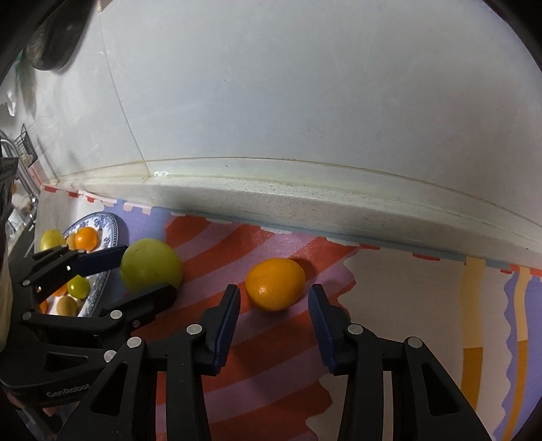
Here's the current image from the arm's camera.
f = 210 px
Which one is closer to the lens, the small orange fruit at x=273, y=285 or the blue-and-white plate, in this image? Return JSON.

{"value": "small orange fruit"}

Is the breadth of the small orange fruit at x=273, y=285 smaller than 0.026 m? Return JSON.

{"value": false}

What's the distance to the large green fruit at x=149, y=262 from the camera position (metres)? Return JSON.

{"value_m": 0.12}

